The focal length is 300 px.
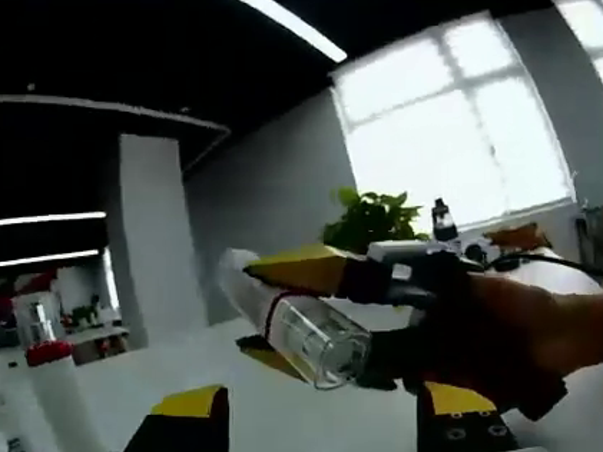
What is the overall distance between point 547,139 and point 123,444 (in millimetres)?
2690

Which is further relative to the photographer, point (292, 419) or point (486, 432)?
point (292, 419)

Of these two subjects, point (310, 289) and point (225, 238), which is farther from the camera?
point (225, 238)

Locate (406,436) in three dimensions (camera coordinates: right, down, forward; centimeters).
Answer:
(7.8, 15.8, 17.9)

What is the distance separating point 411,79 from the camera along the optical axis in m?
2.315

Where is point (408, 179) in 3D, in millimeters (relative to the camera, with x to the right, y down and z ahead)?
(870, -389, 2357)

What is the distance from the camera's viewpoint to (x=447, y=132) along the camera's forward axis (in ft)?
7.106

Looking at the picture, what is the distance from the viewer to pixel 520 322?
0.131 metres

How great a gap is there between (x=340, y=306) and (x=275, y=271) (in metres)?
0.794

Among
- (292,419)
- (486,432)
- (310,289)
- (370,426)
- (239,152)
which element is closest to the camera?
(486,432)

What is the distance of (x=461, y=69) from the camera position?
6.780ft

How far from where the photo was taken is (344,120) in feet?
8.836

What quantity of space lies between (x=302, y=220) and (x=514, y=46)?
261.0 centimetres

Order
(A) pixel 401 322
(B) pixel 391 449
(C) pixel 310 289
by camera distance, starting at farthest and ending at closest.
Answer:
1. (A) pixel 401 322
2. (B) pixel 391 449
3. (C) pixel 310 289

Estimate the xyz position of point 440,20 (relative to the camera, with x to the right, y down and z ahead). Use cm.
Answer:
(124.1, -194.2, 212.9)

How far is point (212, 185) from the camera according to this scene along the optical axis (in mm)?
3768

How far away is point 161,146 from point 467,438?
3.585 meters

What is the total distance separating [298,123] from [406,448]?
3072 mm

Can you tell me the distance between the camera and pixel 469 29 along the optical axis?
1988 mm

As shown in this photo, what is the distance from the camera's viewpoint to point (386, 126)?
97.21 inches

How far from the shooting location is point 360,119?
2607mm

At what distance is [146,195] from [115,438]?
9.789 ft

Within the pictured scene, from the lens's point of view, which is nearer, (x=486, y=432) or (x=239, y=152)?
(x=486, y=432)
